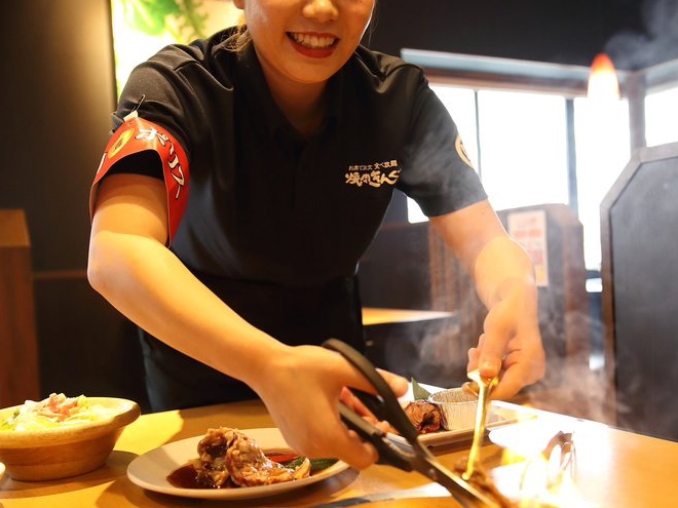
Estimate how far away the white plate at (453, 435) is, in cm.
108.4
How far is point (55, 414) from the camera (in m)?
1.031
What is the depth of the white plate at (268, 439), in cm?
91.0
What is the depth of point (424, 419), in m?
1.084
